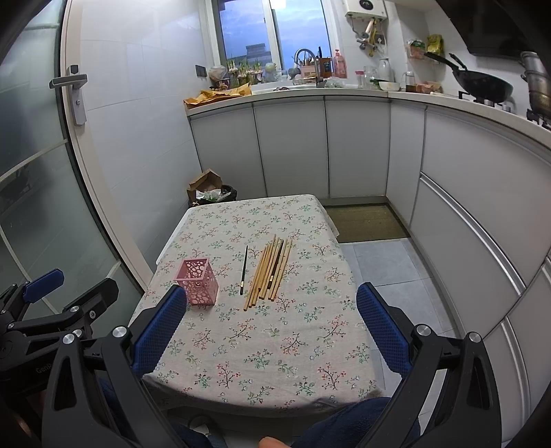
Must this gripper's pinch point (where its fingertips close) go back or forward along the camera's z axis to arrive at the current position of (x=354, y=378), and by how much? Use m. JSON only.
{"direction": "forward", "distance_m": 0.166}

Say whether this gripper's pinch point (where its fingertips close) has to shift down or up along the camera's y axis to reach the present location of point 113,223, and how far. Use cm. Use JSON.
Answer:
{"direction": "up", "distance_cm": 4.8}

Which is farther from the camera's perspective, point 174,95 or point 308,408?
point 174,95

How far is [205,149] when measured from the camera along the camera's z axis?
1220 millimetres

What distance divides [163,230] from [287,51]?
5.469 ft

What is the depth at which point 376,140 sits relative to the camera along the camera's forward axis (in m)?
1.087

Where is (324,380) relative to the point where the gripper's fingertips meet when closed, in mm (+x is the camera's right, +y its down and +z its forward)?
(97, 244, 178)

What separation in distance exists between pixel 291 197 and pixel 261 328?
594mm

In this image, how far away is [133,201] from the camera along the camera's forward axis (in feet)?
2.280

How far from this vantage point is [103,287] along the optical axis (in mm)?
106

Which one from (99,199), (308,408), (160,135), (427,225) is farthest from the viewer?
(160,135)

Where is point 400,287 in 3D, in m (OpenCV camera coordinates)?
(0.568, 0.265, 0.785)

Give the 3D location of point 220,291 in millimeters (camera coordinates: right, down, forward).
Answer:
(-137, 170, 539)

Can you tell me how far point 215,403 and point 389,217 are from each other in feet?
4.370

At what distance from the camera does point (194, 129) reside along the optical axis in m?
1.147

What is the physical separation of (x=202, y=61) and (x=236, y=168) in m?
0.963

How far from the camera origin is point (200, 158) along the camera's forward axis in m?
1.256

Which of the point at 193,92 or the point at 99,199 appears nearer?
the point at 99,199

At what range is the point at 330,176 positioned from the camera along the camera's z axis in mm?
1260

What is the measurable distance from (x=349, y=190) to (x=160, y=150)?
3.713 ft

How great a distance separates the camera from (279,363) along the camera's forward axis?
35.5cm

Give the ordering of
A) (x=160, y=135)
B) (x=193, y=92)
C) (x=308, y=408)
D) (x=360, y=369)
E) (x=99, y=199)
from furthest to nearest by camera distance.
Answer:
(x=193, y=92) > (x=160, y=135) > (x=99, y=199) > (x=360, y=369) > (x=308, y=408)

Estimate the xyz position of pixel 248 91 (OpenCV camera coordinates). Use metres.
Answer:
(-0.154, -0.895, 1.186)

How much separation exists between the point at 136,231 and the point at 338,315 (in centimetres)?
75.8

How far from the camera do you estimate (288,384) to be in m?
0.315

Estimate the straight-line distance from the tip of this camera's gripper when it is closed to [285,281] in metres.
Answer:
0.427

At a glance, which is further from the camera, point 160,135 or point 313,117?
point 313,117
